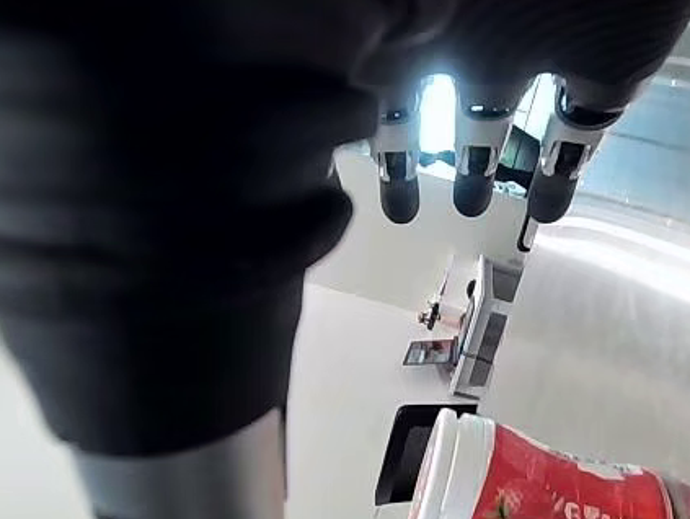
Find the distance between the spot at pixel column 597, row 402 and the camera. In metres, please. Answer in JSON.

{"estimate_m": 0.311}

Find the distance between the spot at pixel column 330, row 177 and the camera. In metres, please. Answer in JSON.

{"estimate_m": 0.062}

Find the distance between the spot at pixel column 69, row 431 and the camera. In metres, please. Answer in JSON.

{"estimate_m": 0.063}

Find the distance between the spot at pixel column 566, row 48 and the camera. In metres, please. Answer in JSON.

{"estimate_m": 0.085}

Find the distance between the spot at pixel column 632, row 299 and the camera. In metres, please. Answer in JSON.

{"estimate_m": 0.298}

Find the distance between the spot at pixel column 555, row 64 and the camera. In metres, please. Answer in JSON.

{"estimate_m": 0.088}

